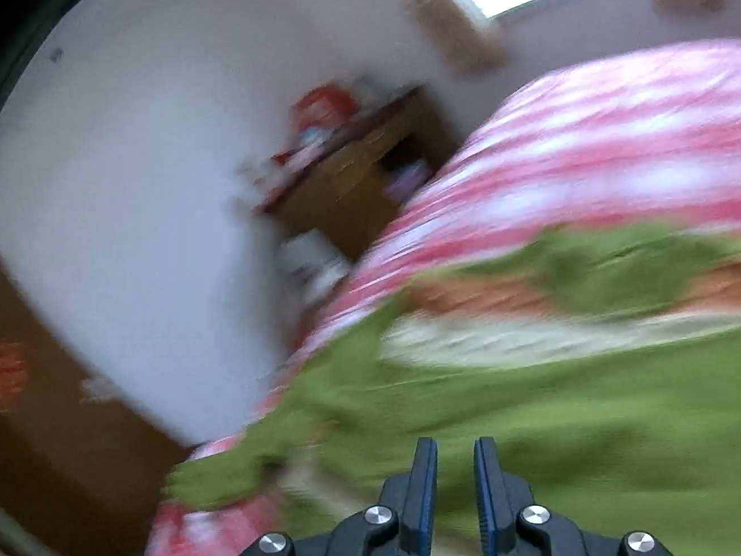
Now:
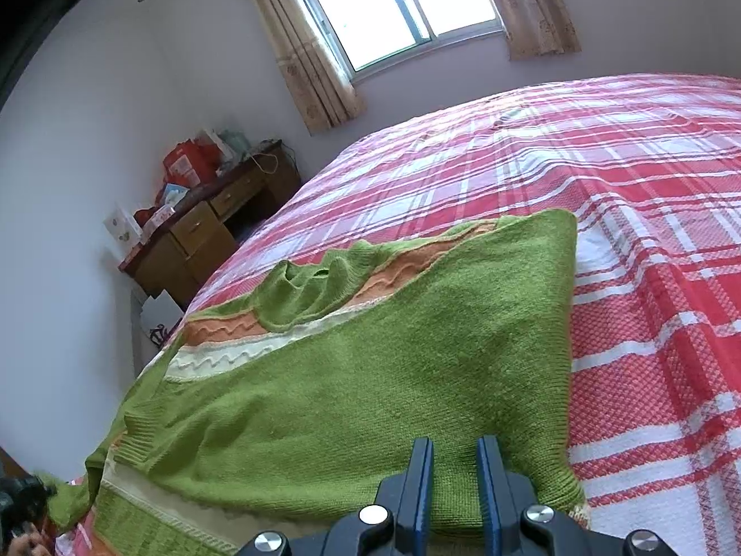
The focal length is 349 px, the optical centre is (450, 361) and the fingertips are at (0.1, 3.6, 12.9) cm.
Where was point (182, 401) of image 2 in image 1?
[442, 400]
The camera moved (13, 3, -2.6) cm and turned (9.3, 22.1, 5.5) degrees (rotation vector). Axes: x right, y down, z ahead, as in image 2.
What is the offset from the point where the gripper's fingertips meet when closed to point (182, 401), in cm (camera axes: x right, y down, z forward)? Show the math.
Same point in image 1: (442, 400)
Lens distortion: too large to triangulate
Estimated depth ~ 21.2 cm
Right of the camera ~ -21.0 cm
Down from the camera ~ 3.2 cm
Offset = (right, down, depth) - fingertips = (-21.0, 3.2, 21.2) - (0.1, 3.6, 12.9) = (-21.1, -0.4, 8.3) cm
Is that point where the fingertips would close? no
